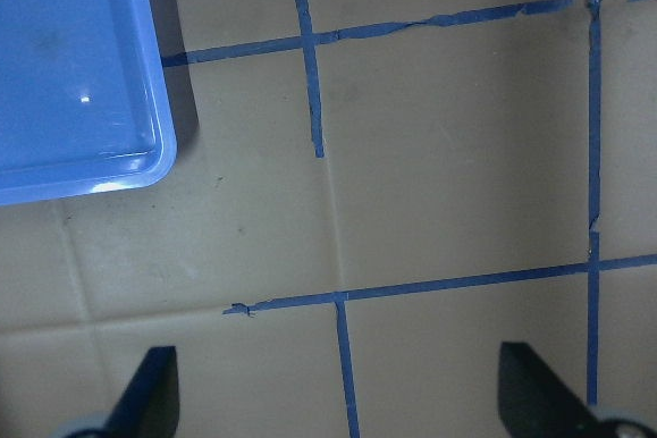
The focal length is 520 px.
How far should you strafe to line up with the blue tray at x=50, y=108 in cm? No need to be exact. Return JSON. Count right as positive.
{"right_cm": -23}

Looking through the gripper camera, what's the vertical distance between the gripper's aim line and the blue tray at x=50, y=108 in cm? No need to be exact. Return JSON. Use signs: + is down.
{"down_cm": -8}

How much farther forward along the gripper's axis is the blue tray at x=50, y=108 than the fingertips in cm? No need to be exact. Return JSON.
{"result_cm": 31}

